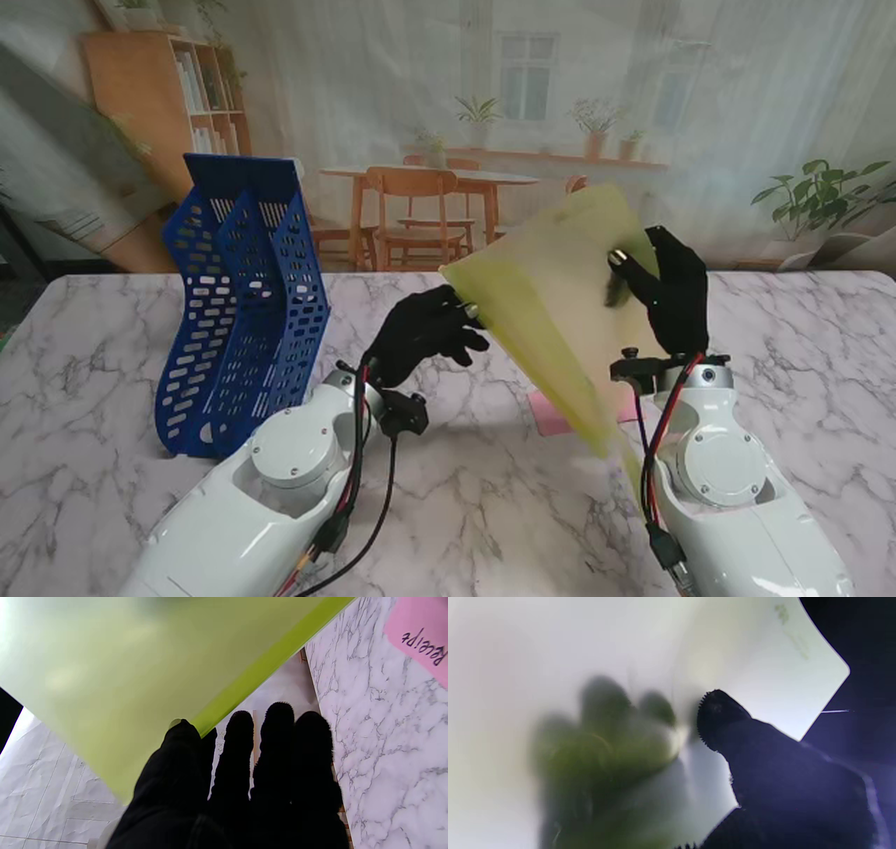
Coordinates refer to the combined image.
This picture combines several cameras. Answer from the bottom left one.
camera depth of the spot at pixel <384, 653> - 0.293 metres.
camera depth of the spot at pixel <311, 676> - 0.634 metres.
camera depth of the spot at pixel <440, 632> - 0.207 metres.
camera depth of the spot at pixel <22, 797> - 0.573 metres.
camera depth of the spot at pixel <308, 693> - 0.618 metres.
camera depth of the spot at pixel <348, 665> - 0.398 metres.
